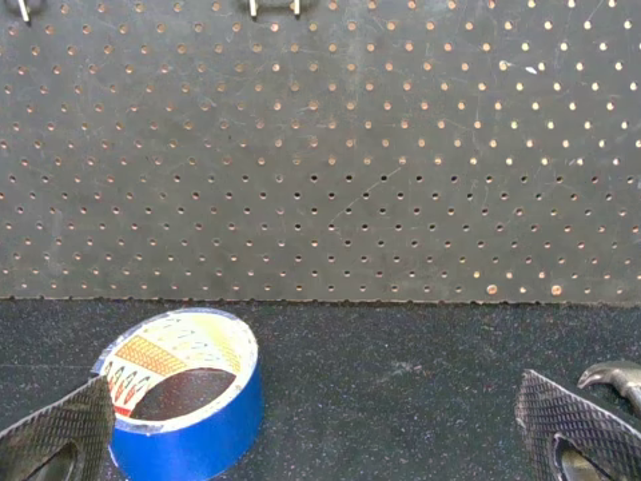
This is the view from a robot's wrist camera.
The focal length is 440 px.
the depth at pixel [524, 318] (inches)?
13.4 in.
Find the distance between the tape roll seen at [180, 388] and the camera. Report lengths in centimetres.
28.5 cm.
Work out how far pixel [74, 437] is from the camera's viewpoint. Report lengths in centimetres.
8.1 cm.
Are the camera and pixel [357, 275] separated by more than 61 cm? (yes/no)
No.
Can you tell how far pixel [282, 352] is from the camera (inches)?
12.3 in.
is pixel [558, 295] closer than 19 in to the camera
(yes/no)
Yes.
